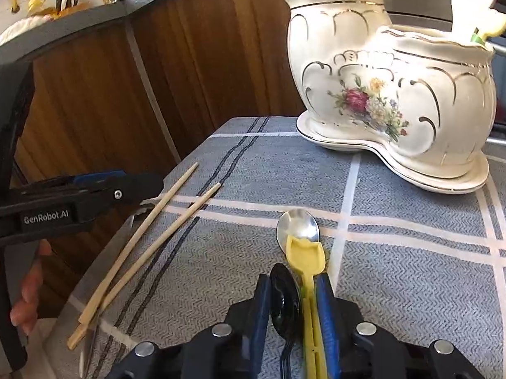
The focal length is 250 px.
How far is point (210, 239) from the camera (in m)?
0.177
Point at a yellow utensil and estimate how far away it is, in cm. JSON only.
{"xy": [306, 256], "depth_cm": 14.6}
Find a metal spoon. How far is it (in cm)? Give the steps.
Location: (297, 223)
Edge pixels: (276, 234), (315, 221)
Size in the image = √((315 − 276)² + (234 − 221)²) = 41 px
True size ≈ 2.7 cm
Depth = focal length × true size / size in the image = 250 × 2.7 / 41 = 16.5 cm
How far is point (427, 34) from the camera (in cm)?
13.3
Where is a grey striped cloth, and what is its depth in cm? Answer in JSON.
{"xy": [489, 271], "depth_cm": 12.3}
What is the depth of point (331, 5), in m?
0.125
